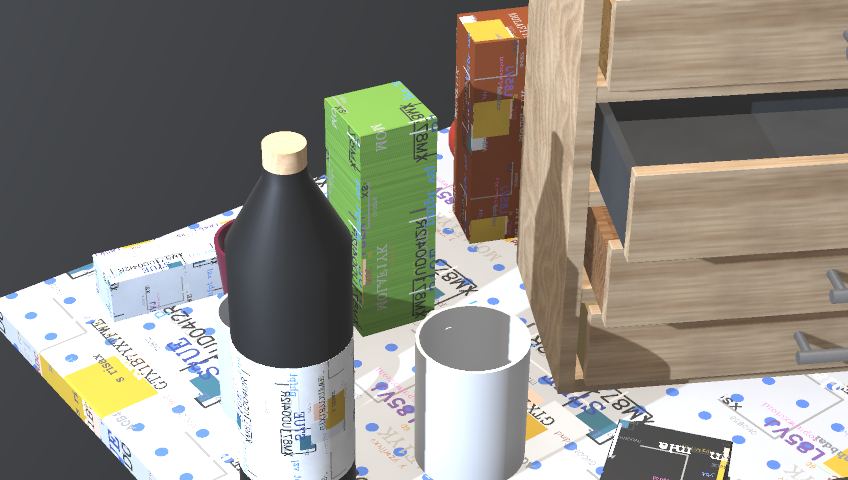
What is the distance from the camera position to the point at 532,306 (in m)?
1.495

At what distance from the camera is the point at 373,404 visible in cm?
139.0

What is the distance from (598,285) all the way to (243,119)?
20.77 inches

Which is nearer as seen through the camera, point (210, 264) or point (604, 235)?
point (604, 235)

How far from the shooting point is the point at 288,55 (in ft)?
5.621

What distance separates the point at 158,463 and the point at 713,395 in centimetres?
45.6

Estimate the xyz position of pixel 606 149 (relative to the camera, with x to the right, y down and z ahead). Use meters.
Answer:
(0.136, -0.067, 1.266)

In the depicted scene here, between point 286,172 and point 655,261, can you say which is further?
point 655,261

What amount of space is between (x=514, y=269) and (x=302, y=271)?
0.447m

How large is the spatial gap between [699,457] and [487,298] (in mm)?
506

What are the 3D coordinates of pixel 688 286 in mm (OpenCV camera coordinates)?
(201, 35, 1290)

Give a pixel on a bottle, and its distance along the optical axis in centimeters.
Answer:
[291,324], 115.8 centimeters

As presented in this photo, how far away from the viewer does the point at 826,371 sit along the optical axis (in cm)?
143.0

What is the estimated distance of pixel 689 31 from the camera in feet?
3.991

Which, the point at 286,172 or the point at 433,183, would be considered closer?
the point at 286,172

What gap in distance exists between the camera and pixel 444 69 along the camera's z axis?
186.1 centimetres

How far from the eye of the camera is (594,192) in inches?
51.08

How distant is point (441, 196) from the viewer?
5.430 feet
